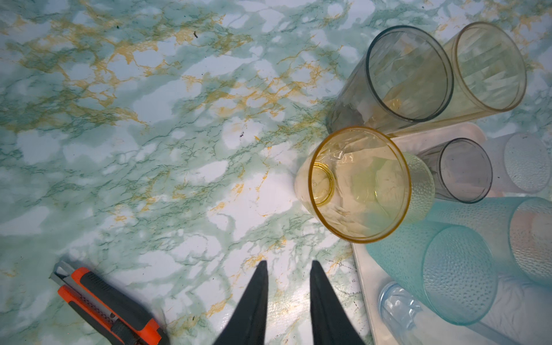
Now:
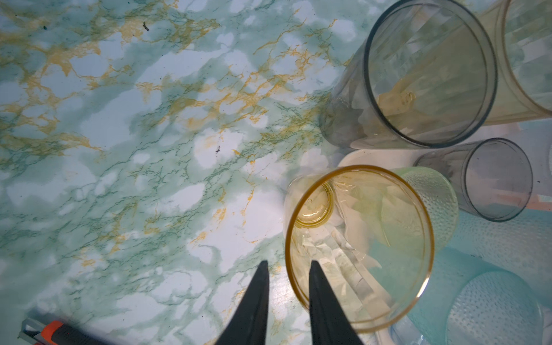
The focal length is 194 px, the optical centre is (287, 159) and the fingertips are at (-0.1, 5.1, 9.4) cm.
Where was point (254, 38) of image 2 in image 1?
[279, 52]
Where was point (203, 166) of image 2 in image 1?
[228, 146]
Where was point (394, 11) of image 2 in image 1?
[385, 34]
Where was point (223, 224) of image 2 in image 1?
[240, 197]
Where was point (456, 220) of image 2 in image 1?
[433, 198]
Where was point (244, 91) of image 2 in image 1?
[267, 91]
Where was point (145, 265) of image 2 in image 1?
[169, 226]
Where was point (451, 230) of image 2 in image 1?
[429, 205]
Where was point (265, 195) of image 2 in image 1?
[277, 177]
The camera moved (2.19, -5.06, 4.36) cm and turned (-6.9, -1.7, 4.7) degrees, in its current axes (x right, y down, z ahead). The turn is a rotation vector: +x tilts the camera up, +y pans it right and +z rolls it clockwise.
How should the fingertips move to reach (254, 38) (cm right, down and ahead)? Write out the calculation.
In image 1: (279, 52)
Lens distortion: small
Corrected for the turn = (279, 52) rotated by (6.9, 1.7, -4.7) degrees = (274, 20)
Shift in x = 274 − 254 = 20 px
Pixels from centre = 274 − 287 = -13 px
Depth = (focal length × move right − pixels from centre × move ahead) ÷ shift = (194 × 2.19 − (-13) × 4.36) ÷ 20 = (424.86 − (-56.68)) ÷ 20 = 481.54 ÷ 20 = 24.1 cm
Right of the camera ≈ -4.2 cm
Down from the camera ≈ -14.2 cm
Offset = (right, down, depth) − fingertips = (-4.2, -14.2, 24.1) − (-0.1, 5.1, 9.4) = (-4.1, -19.3, 14.7) cm
Between the fingers? no
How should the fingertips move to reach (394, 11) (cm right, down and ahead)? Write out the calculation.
In image 1: (385, 34)
Lens distortion: small, but non-square pixels can throw off triangulation
Depth ≈ 10.8 cm
Right of the camera ≈ 5.9 cm
Down from the camera ≈ -7.8 cm
Offset = (right, down, depth) − fingertips = (5.9, -7.8, 10.8) − (-0.1, 5.1, 9.4) = (6.0, -12.9, 1.4) cm
Between the fingers? no
